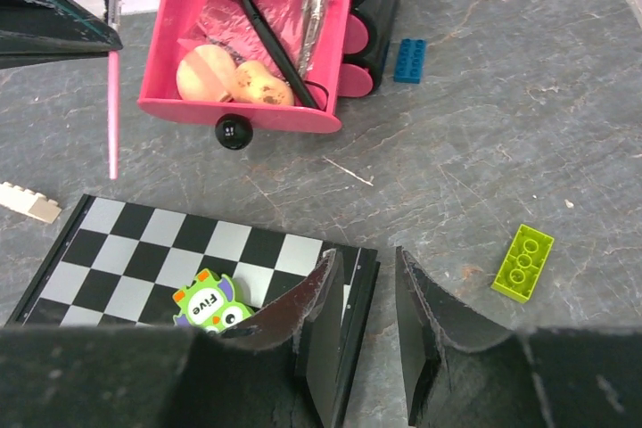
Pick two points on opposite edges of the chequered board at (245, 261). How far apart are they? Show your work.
True size ≈ 31.0 cm
Endpoints: (55, 261), (374, 261)
Size in the image = 374 − 55 = 319 px
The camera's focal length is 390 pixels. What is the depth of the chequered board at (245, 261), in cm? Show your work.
Depth = focal length × true size ÷ size in the image = 390 × 31.0 ÷ 319 = 37.9 cm
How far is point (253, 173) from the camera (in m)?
0.435
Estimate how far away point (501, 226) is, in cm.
38.1
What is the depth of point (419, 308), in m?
0.089
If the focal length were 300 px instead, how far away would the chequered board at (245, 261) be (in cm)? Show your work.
Depth = focal length × true size ÷ size in the image = 300 × 31.0 ÷ 319 = 29.2 cm
